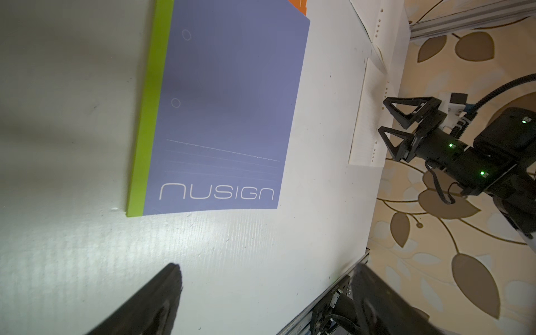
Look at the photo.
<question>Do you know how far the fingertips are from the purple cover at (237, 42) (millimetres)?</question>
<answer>178</answer>
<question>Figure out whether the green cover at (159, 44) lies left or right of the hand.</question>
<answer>left</answer>
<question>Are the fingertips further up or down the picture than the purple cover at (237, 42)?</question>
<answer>down</answer>
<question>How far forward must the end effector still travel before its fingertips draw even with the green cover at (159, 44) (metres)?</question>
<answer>0.090</answer>
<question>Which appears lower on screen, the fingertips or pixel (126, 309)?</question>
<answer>pixel (126, 309)</answer>
